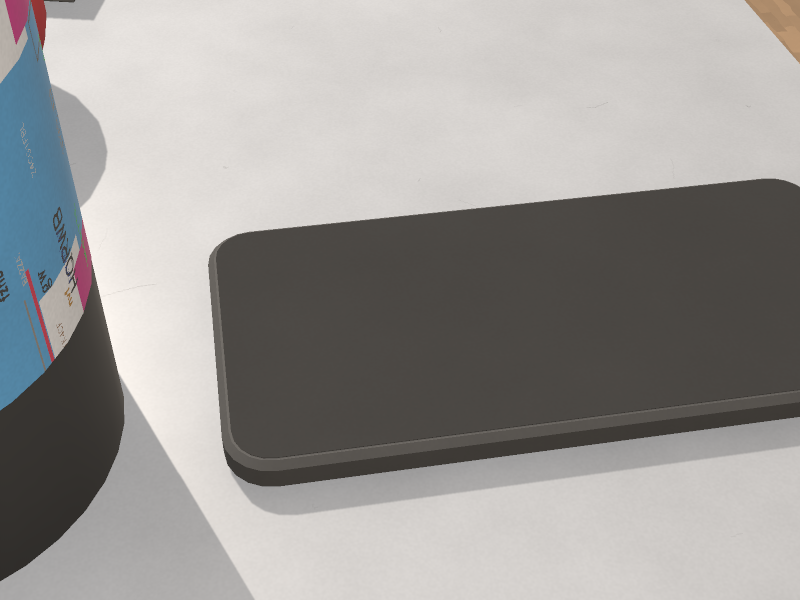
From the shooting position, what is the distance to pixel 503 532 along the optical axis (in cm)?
22.0

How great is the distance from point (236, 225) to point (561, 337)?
0.297ft

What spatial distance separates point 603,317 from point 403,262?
48 mm

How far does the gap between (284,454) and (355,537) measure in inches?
0.84

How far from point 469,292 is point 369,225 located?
0.033 meters

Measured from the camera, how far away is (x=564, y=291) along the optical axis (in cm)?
25.8

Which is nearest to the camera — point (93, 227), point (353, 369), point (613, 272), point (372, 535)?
point (372, 535)

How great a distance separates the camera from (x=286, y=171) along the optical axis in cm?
30.4

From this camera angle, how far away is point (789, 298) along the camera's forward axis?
10.14 inches

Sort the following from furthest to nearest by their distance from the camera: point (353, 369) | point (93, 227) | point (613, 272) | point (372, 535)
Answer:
point (93, 227)
point (613, 272)
point (353, 369)
point (372, 535)

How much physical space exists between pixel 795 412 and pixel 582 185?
89mm

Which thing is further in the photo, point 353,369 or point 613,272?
point 613,272

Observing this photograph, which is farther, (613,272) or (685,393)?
(613,272)

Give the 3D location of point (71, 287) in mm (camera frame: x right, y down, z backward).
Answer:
(-58, -2, -200)

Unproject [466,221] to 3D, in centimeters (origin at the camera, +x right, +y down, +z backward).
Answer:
(1.6, -1.9, -27.6)

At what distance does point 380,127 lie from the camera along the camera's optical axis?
0.319 meters

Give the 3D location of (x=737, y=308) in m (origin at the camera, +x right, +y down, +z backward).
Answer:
(0.076, 0.002, -0.255)

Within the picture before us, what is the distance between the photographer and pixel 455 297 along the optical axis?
25.7 centimetres

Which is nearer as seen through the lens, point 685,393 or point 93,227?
point 685,393

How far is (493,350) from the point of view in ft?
0.803

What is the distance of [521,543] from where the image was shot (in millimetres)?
219

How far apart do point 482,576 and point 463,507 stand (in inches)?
0.63

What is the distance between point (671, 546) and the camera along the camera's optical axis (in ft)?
0.717
